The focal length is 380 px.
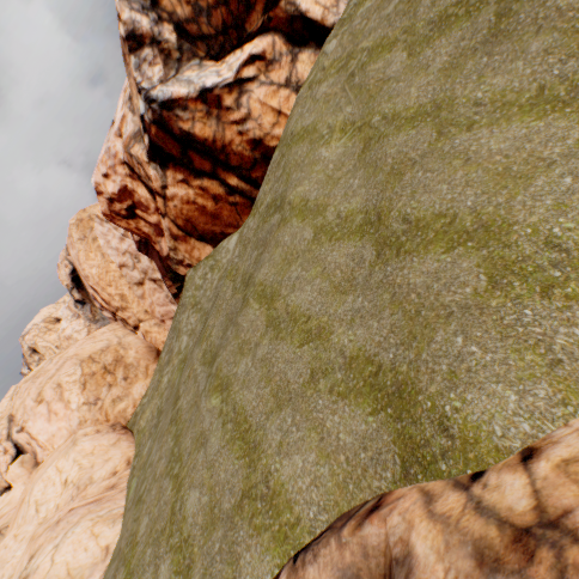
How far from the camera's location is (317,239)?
11.2 meters

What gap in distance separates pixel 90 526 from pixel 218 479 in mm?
12709

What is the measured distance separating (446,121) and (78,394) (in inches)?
1378

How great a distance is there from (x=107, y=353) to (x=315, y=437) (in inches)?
1310

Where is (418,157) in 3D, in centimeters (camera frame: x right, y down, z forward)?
(304, -310, 902)

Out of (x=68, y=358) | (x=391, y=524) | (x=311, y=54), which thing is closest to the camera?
(x=391, y=524)

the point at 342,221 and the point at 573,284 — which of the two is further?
the point at 342,221

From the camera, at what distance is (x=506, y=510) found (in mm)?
3553

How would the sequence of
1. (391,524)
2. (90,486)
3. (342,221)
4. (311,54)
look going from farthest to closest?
(90,486) > (311,54) > (342,221) > (391,524)

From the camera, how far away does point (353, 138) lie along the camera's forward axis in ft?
40.9

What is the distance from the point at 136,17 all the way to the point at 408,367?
26150 millimetres

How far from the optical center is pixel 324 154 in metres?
13.3

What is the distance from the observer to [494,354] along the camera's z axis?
16.9 ft

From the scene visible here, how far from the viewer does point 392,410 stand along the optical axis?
6.23m

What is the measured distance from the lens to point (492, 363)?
511cm

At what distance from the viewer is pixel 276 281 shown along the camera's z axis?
1202 centimetres

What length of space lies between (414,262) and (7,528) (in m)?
37.5

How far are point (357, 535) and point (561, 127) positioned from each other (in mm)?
7343

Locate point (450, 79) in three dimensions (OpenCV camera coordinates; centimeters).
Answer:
(398, -516, 948)

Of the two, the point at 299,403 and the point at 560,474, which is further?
the point at 299,403

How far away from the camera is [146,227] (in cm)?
3440

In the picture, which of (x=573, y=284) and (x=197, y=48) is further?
(x=197, y=48)

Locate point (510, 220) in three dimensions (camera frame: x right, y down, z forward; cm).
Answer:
(357, -110, 613)
